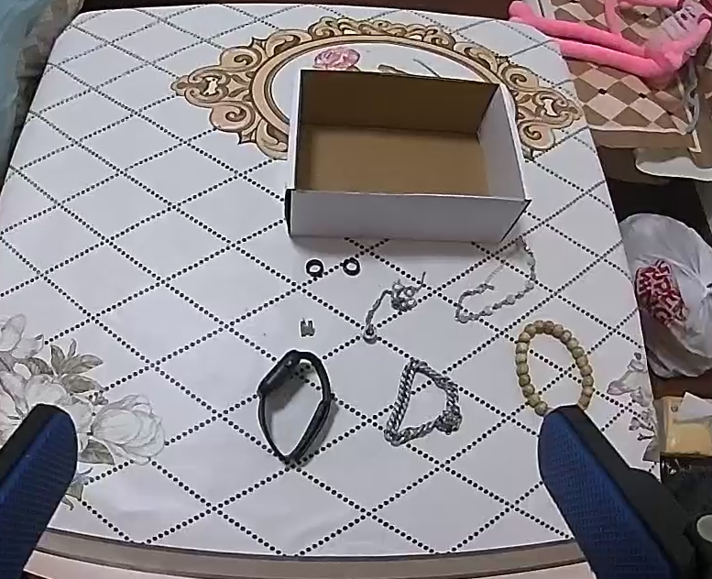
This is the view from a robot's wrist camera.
pixel (153, 43) depth = 52 cm
proximity winner pixel (585, 300) vs pixel (688, 19) = Pixel (585, 300)
pixel (522, 434) z distance from camera = 41 cm
pixel (501, 442) camera distance = 40 cm
